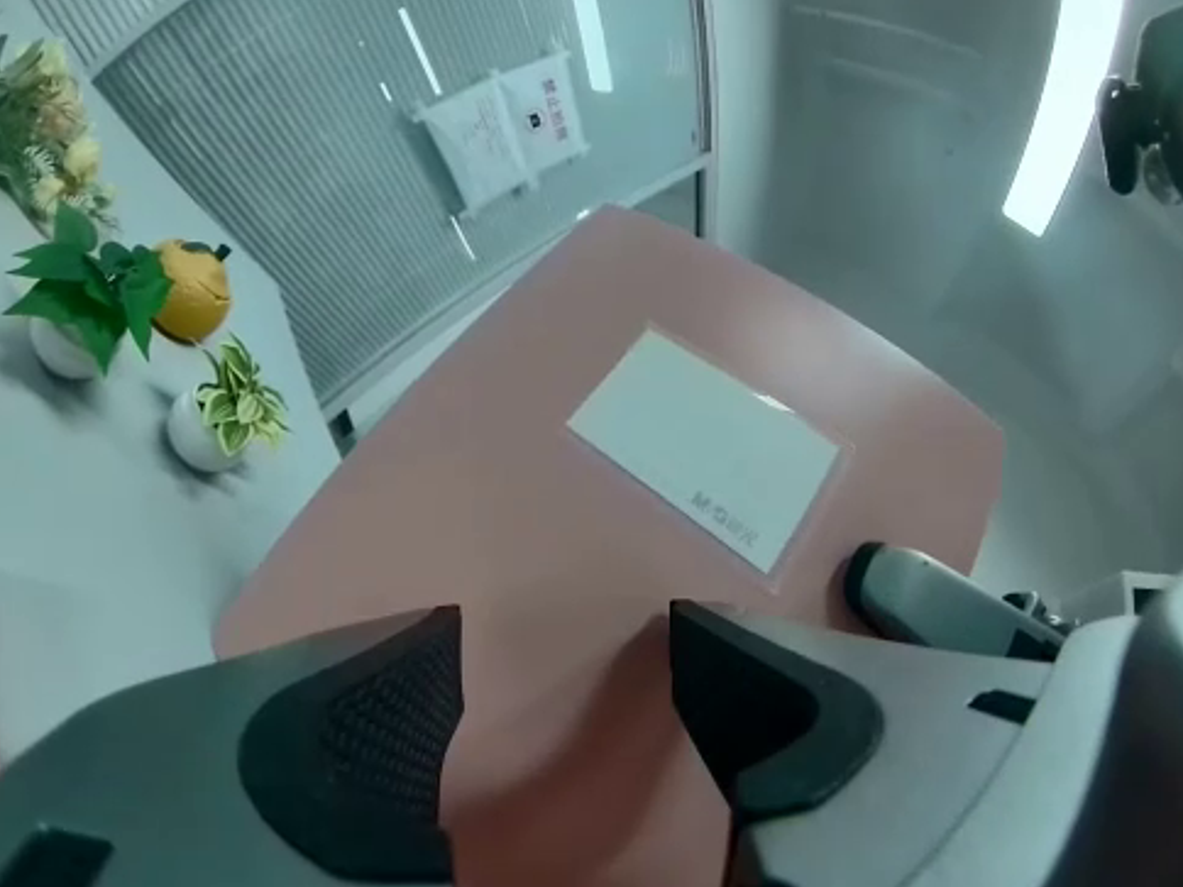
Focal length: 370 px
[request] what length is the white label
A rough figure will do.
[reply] In the real world, the longest dimension of the white label is about 0.06 metres.
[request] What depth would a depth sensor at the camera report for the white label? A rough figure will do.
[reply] In this image, the depth of the white label is roughly 0.09 metres.
